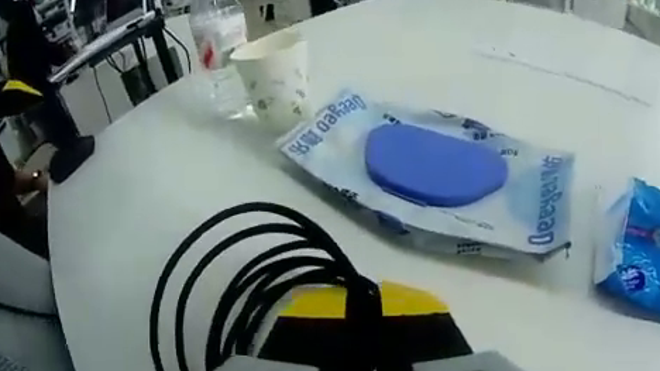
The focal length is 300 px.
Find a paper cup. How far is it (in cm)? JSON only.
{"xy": [270, 64], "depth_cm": 23.1}
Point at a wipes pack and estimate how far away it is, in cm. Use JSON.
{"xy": [521, 219], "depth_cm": 15.7}
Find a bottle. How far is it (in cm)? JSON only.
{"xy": [216, 14], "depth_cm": 24.5}
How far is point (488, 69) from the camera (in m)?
0.355
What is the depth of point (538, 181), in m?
0.181
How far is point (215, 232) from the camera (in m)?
0.187
